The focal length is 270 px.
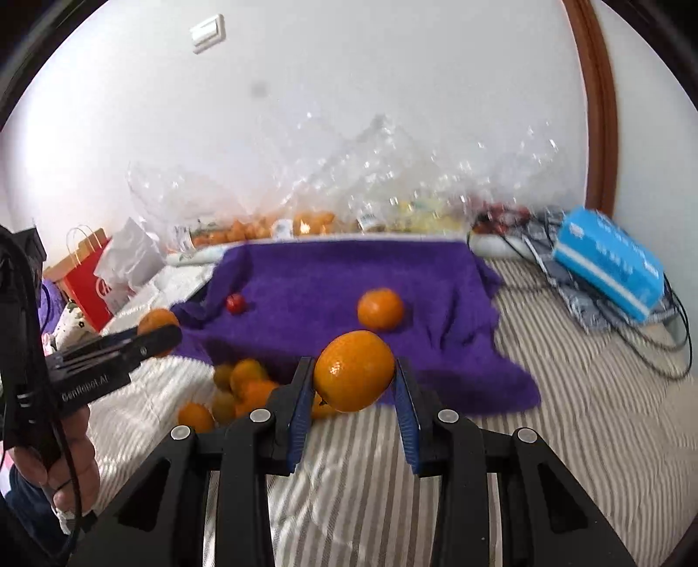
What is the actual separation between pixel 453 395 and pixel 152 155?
2.645 feet

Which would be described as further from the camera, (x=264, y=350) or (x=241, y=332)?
(x=241, y=332)

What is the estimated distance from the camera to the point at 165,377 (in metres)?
0.235

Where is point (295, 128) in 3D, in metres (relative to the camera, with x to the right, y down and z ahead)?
(-0.111, -0.325, 0.435)

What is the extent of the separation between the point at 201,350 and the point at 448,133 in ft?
1.660

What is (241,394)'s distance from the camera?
17.6cm

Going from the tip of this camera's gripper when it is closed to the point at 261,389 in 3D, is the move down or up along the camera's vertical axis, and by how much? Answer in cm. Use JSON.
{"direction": "down", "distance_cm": 2.6}

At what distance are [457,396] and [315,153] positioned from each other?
1.536ft

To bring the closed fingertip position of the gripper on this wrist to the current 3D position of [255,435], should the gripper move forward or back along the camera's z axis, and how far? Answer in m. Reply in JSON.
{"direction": "back", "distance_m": 0.061}

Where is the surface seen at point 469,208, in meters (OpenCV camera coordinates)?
(0.151, -0.117, 0.316)

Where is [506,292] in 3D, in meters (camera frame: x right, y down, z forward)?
(0.177, -0.007, 0.277)

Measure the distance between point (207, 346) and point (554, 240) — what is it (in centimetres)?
44.3

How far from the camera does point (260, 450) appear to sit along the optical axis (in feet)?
0.215

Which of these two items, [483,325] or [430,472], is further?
[483,325]

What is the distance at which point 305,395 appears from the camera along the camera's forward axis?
3.70 inches

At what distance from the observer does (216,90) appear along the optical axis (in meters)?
0.387

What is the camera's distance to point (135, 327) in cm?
17.4

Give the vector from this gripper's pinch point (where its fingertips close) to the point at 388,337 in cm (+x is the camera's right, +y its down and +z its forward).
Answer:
(3.1, 0.0, 11.2)

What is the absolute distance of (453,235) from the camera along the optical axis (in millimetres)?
325

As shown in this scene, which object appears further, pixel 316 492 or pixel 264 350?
pixel 264 350

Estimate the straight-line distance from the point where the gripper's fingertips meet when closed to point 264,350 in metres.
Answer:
0.104

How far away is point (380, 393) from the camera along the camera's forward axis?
0.341 feet

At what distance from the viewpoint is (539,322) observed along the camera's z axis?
0.229 metres

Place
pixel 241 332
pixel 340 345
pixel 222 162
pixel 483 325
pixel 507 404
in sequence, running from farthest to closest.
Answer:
pixel 222 162
pixel 241 332
pixel 483 325
pixel 507 404
pixel 340 345

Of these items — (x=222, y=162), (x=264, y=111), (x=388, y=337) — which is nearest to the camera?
(x=388, y=337)

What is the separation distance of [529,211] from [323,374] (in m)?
0.412

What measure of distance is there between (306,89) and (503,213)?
0.409 meters
